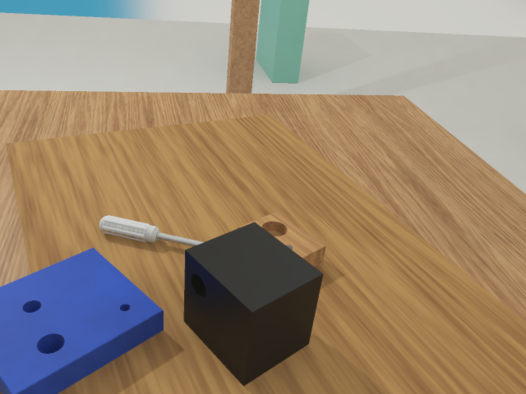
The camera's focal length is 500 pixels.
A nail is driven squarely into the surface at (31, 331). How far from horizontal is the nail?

around 90 degrees

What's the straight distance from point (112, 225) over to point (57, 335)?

around 14 centimeters

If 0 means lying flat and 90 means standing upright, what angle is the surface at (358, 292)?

around 0 degrees

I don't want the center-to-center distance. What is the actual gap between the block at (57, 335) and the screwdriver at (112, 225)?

around 4 centimeters

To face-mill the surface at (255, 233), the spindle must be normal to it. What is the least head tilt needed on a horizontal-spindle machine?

around 90 degrees

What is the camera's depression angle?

around 31 degrees

